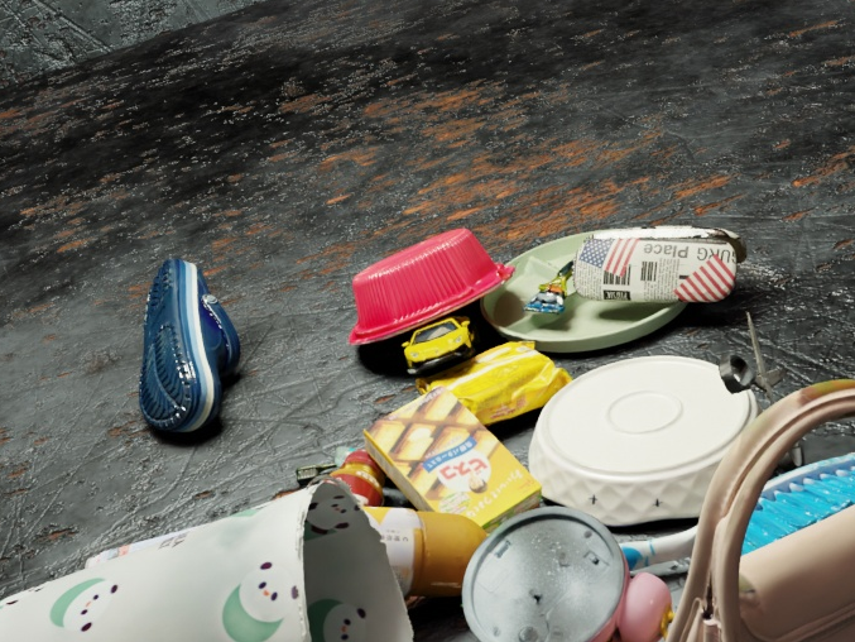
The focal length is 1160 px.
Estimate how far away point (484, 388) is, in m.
1.07
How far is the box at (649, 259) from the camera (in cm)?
113.9
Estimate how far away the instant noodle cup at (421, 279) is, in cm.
121.5
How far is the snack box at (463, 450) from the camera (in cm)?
97.8
